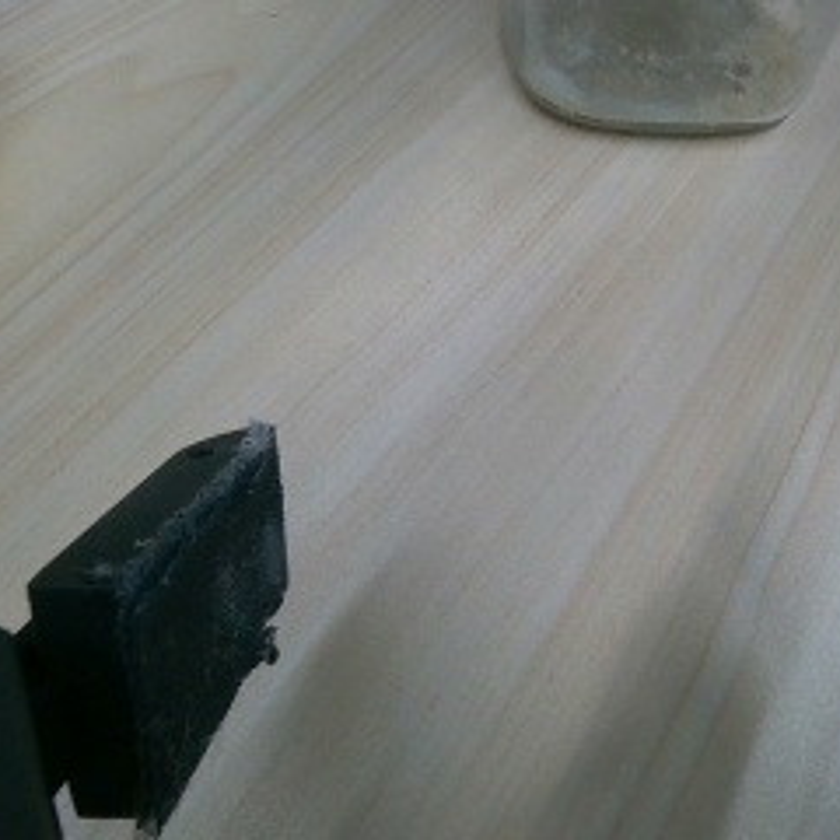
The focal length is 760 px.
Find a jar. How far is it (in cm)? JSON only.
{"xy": [635, 64], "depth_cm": 18.4}
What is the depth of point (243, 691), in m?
0.11
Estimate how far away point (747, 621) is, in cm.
12.2
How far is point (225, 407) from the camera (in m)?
0.13
